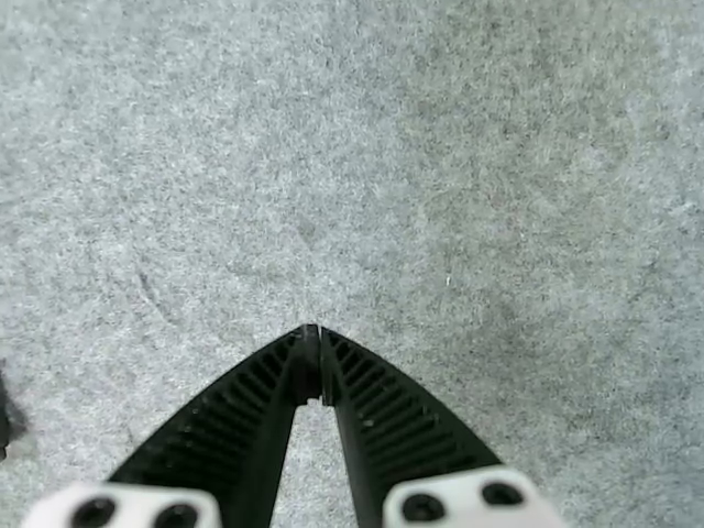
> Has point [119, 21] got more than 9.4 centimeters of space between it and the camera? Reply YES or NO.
YES.
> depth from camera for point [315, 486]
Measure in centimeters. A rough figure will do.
24 centimeters.
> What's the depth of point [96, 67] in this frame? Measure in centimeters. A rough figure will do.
21 centimeters.
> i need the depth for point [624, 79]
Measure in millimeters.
206 millimeters.
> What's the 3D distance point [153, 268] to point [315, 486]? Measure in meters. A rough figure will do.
0.13 meters.
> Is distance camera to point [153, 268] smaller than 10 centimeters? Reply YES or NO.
NO.
